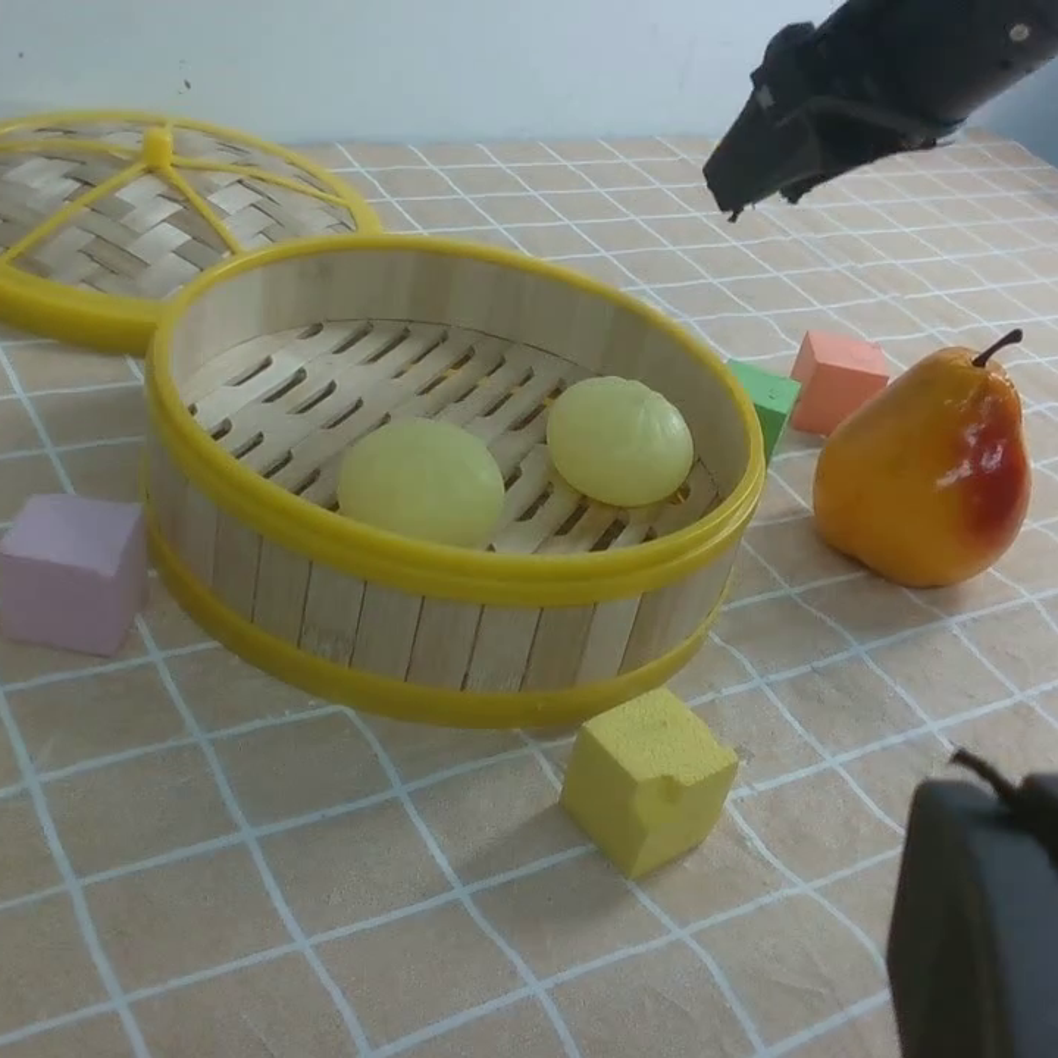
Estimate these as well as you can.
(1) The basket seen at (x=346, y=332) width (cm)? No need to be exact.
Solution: 20 cm
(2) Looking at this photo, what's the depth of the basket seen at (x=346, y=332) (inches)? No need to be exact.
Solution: 22 in
